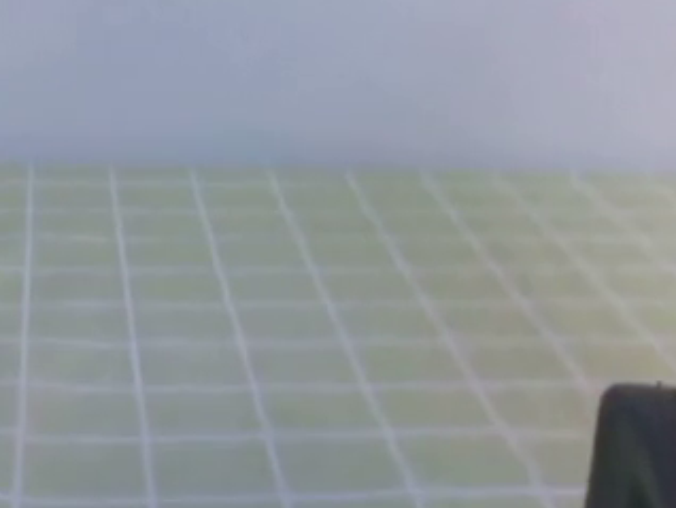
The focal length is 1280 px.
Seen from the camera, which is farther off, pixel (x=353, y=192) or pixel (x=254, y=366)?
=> Pixel (x=353, y=192).
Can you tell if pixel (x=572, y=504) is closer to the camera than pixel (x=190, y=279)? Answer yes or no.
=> Yes
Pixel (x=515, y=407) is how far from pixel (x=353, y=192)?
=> Estimated: 25.1 centimetres.
